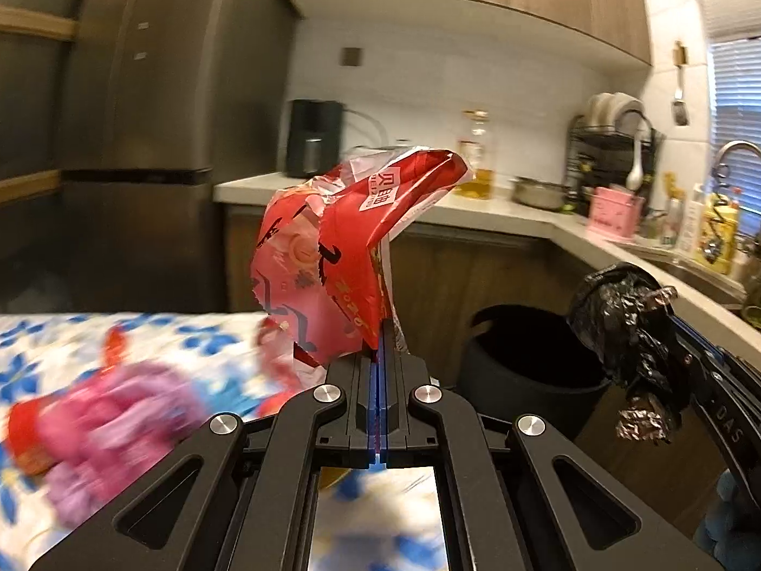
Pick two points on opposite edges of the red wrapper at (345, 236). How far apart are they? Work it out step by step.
Actual size ≈ 7.9 cm
Edges: (292, 338), (391, 151)
Size in pixels = √((391 - 292)² + (338 - 151)²) = 212 px
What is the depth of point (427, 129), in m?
1.34
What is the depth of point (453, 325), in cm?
97.6
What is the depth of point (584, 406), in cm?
28.6
